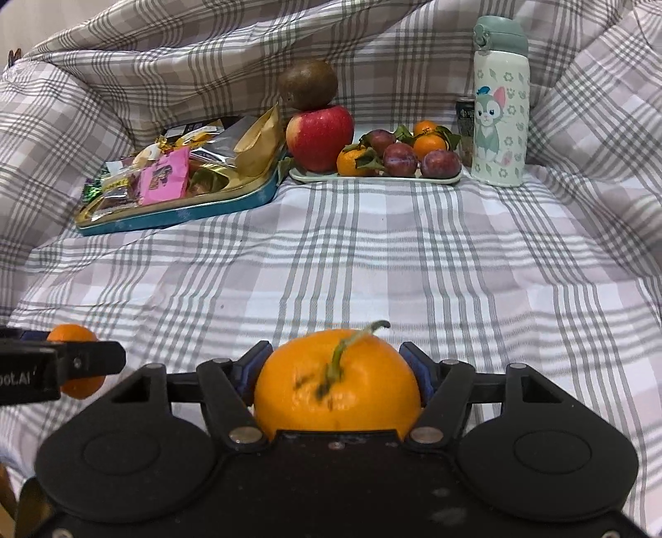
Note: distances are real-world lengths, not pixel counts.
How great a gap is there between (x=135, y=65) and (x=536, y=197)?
52.9 centimetres

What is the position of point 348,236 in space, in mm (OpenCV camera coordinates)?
(8, -29, 252)

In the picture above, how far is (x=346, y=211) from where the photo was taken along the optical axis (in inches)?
10.90

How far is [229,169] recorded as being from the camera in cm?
29.2

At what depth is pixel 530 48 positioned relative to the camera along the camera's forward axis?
0.774 feet

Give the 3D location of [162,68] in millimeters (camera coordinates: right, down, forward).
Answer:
(-230, -267, 290)

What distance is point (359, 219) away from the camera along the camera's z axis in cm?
26.8

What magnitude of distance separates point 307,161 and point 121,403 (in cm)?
29.8

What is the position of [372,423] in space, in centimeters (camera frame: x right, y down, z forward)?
(0.9, 4.1, 7.7)

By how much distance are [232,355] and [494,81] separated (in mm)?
334

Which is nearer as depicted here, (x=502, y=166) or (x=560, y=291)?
(x=560, y=291)

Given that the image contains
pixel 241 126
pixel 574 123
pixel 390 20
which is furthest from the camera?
pixel 241 126

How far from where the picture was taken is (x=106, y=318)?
0.21 meters

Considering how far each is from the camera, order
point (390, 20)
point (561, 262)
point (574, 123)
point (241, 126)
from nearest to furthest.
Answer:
point (561, 262)
point (574, 123)
point (390, 20)
point (241, 126)

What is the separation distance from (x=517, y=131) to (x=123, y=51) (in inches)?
20.76

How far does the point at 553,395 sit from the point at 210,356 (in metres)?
0.19

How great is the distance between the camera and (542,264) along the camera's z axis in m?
0.21

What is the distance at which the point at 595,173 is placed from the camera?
8.78 inches

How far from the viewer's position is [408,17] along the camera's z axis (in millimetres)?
260

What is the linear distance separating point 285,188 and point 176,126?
0.938 feet

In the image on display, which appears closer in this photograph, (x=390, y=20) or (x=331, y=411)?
(x=331, y=411)

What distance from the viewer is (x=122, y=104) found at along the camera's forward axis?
0.37 meters

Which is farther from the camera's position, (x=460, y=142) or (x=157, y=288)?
(x=460, y=142)
